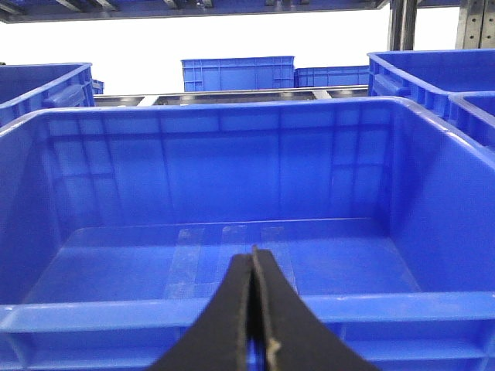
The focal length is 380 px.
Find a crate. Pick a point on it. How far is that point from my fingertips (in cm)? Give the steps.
Where the fingertips would meet: pixel (252, 280), depth ≈ 11.7 cm
Crate: pixel (265, 73), depth ≈ 117.0 cm
Ahead = object depth - fingertip depth = 117.0 - 11.7 = 105.3 cm
Right of the fingertips ≈ 4.6 cm
Down from the fingertips ≈ -35.4 cm
Straight-line distance = √(ahead² + right² + down²) = √(105.3² + 4.6² + (-35.4)²) = 111.2 cm
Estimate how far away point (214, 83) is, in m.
1.18
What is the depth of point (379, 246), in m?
0.43
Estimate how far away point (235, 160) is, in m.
0.44
